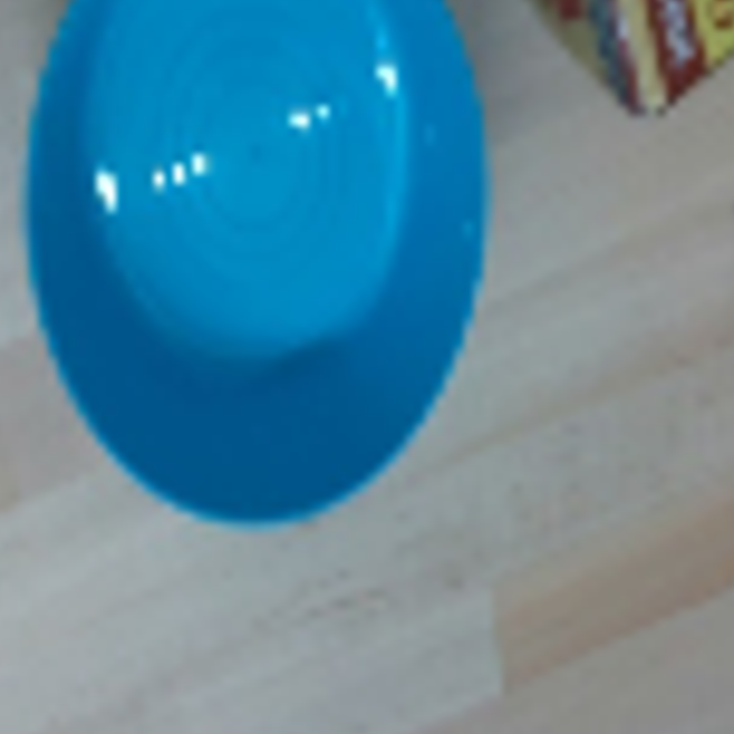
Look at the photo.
[request] From the surface at 700,265, how far is the surface at 111,719?
(A) 23.5 cm
(B) 38.3 cm
[reply] (A) 23.5 cm
[request] Report the depth value at the surface at 690,564.
(A) 68.5 cm
(B) 43.6 cm
[reply] (B) 43.6 cm
[request] Give the depth of the surface at 700,265 relative to the camera.
(A) 40.7 cm
(B) 24.3 cm
[reply] (A) 40.7 cm
[request] Need depth of the surface at 651,420 from the camera.
(A) 41.9 cm
(B) 22.9 cm
[reply] (A) 41.9 cm
